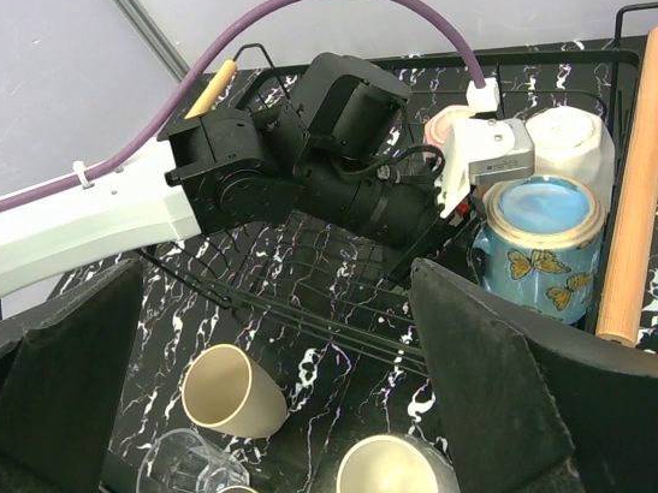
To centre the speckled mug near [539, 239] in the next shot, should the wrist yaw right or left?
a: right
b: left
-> a
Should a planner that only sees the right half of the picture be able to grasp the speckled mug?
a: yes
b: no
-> a
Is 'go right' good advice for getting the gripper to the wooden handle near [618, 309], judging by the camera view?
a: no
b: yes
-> b
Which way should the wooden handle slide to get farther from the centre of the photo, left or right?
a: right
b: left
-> a
